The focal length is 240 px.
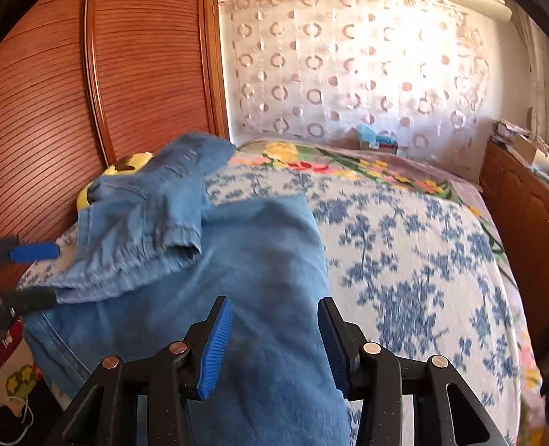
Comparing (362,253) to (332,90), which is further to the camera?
(332,90)

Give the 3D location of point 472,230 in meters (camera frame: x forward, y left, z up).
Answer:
(0.262, -0.292, -0.002)

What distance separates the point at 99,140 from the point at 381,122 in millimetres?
1920

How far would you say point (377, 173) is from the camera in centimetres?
108.4

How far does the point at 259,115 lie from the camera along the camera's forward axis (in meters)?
2.107

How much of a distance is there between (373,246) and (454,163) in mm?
1982

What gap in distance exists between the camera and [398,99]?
1.559m

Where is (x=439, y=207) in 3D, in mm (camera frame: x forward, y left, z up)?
(310, -258, 30)

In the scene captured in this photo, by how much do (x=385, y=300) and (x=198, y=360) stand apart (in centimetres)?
17.6

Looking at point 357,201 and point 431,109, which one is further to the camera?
point 431,109

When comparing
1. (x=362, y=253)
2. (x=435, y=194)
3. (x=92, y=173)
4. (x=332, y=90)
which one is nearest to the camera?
(x=362, y=253)

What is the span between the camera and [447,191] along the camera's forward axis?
0.960 meters

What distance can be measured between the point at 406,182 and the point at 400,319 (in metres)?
1.029

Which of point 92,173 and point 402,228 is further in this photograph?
point 92,173

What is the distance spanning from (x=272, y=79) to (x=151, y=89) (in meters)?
1.337

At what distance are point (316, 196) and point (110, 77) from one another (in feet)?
2.978

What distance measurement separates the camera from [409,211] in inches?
11.91

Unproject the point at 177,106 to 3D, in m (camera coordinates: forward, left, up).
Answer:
(1.017, 0.474, 0.587)

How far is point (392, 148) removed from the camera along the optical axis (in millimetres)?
1648

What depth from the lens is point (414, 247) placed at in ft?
0.799

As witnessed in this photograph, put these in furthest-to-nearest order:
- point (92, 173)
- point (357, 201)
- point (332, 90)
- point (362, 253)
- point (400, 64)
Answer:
1. point (332, 90)
2. point (400, 64)
3. point (92, 173)
4. point (357, 201)
5. point (362, 253)

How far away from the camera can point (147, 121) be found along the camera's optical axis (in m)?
0.875

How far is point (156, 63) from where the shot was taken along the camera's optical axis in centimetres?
80.6
